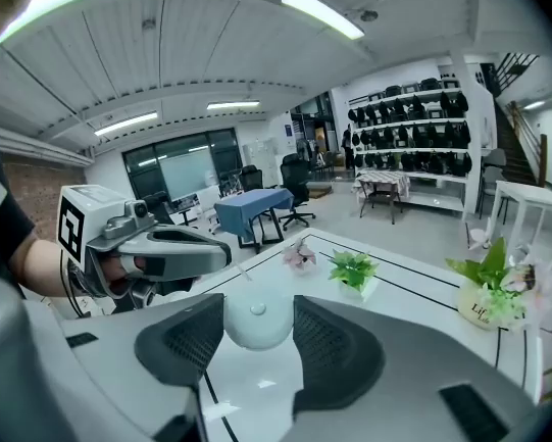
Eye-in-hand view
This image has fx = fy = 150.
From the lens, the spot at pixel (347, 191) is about 3815 mm away.
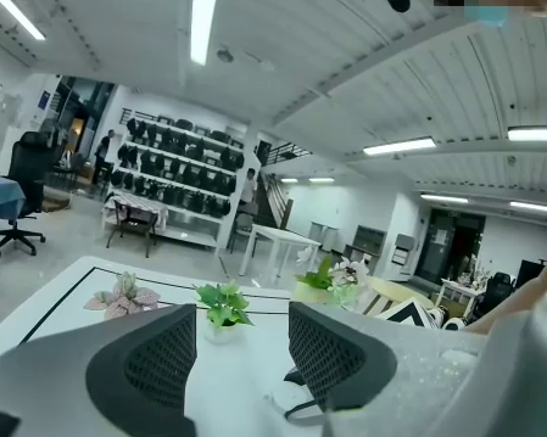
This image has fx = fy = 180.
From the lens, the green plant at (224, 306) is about 262 mm away.
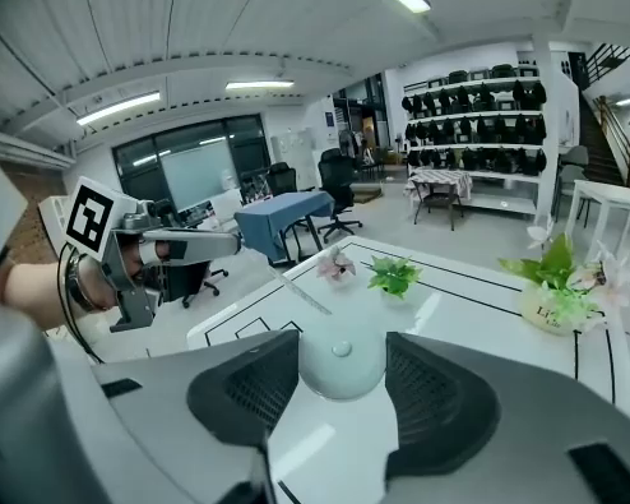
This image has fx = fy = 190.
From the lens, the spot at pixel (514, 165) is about 1539 mm away.
